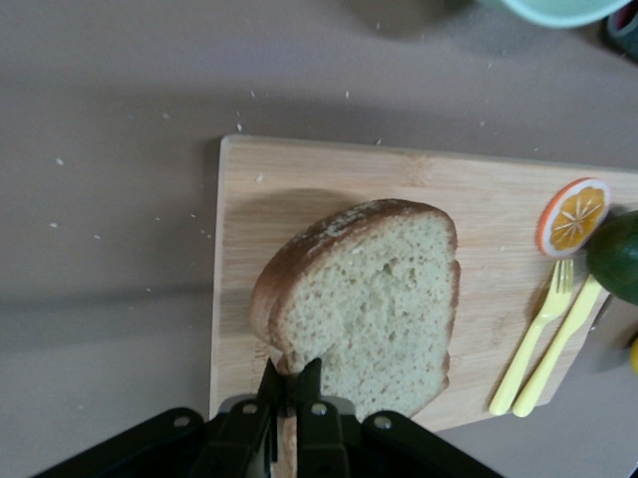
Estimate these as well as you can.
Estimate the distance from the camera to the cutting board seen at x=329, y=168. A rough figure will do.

about 19 cm

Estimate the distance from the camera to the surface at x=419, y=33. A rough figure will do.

about 18 cm

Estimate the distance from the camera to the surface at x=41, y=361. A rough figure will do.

about 20 cm

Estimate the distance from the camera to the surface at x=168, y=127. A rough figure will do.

about 17 cm

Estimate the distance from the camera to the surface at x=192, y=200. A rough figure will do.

about 19 cm

